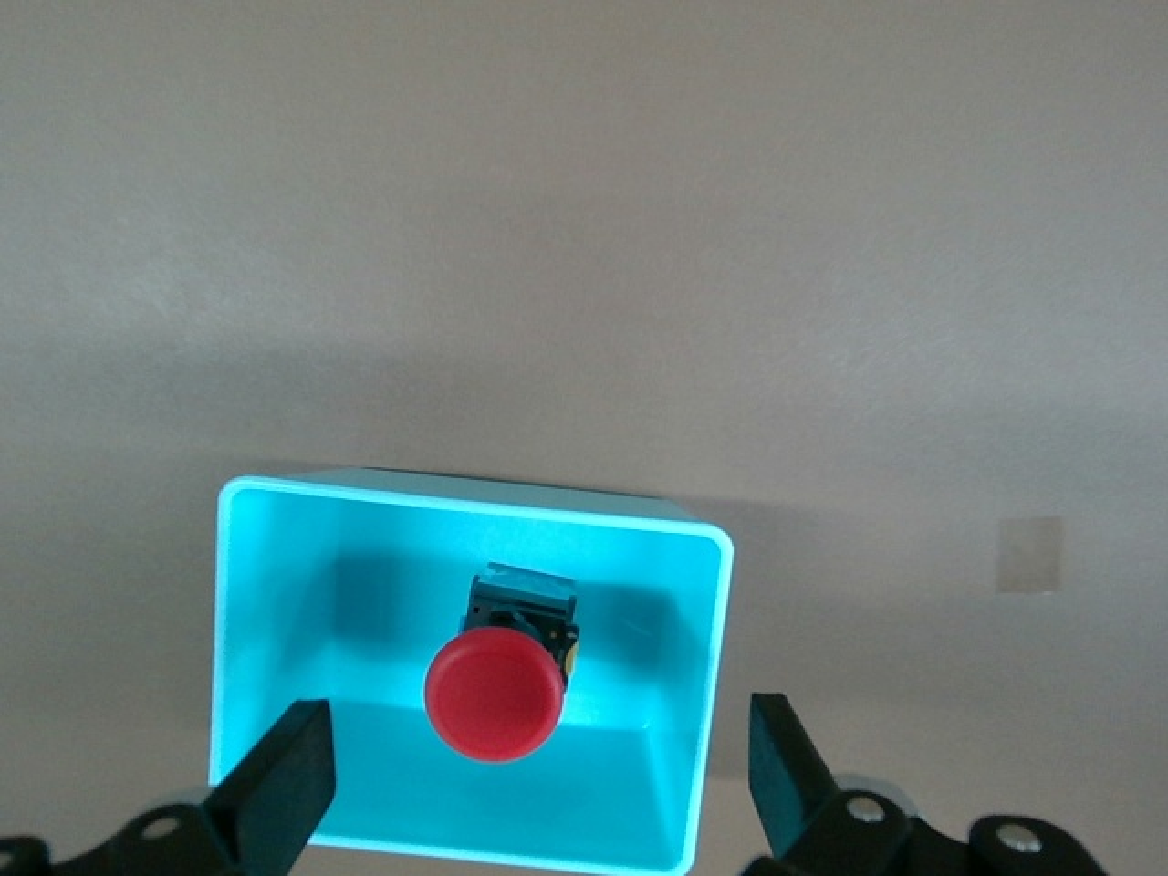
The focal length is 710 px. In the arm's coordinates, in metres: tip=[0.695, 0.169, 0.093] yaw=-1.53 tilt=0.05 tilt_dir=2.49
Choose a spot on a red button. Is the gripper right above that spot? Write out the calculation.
Red button: pixel (493, 683)
Spot straight below the gripper: (554, 662)
Gap right in the picture ≈ -0.016 m
Gap up in the picture ≈ -0.004 m
Picture right, in the arm's axes = (cos(yaw), sin(yaw)) = (cos(-1.53), sin(-1.53)) = (0.041, -0.999)
Picture up, in the arm's axes = (-sin(yaw), cos(yaw)) = (0.999, 0.041)
Move = gap right × picture right + gap up × picture up = -0.016 × (0.041, -0.999) + (-0.004) × (0.999, 0.041) = (-0.005, 0.016) m
Goal = tip + move = (0.695, 0.169) + (-0.005, 0.016) = (0.690, 0.185) m
Length of the move = √((-0.005)² + 0.016²) = 0.017 m
Lined up (within 0.02 m)? 0.017 < 0.02, so yes
